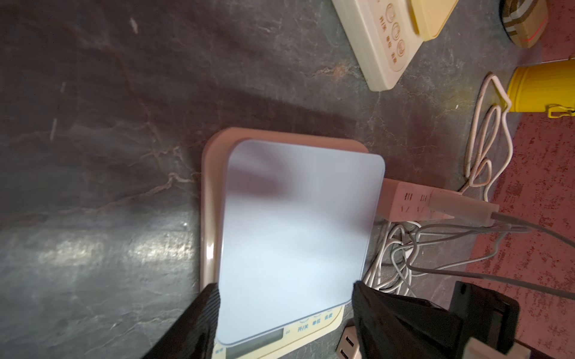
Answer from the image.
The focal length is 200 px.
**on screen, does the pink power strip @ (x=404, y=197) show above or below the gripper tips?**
Above.

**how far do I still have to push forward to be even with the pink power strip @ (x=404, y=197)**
13.4 centimetres.

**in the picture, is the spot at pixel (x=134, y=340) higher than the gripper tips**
No.

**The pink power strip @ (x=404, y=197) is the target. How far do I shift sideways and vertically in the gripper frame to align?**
13.6 centimetres right, 3.4 centimetres down.

